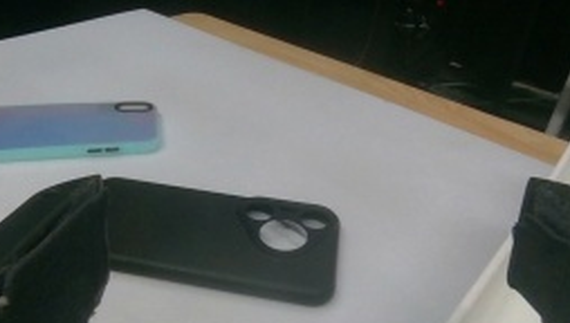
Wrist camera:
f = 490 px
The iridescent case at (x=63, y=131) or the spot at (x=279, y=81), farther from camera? spot at (x=279, y=81)
